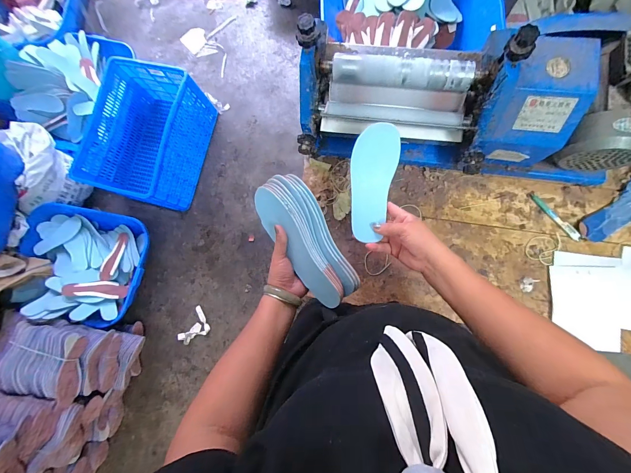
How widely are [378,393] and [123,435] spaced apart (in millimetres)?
1768

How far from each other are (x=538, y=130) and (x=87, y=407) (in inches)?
67.83

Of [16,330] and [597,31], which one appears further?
[16,330]

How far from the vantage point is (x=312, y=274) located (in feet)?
1.547

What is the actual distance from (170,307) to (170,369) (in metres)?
0.286

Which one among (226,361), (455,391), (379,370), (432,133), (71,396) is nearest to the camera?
(455,391)

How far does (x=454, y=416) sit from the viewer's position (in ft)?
0.561

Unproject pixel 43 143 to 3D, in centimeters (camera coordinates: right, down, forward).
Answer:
(-126.7, -43.3, 135.1)

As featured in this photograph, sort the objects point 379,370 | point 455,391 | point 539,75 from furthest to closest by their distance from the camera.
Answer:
point 539,75, point 379,370, point 455,391

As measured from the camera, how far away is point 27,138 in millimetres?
1307

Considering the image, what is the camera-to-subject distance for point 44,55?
1.449m

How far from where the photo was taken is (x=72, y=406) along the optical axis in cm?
110.4

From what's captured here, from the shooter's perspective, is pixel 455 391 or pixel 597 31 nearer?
pixel 455 391

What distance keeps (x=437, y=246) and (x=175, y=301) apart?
1.382m

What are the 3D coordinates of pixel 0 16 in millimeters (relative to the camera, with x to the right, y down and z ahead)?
(-1853, -1294, 1703)

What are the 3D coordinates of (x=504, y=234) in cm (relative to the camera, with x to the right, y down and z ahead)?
(43.6, -0.5, 66.8)

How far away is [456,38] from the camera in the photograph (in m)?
0.974

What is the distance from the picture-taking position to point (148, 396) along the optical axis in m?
1.414

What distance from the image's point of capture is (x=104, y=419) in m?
1.301

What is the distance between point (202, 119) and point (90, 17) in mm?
972

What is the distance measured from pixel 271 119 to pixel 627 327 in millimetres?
1495

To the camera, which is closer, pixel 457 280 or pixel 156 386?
pixel 457 280

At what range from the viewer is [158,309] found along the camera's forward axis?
4.735 feet
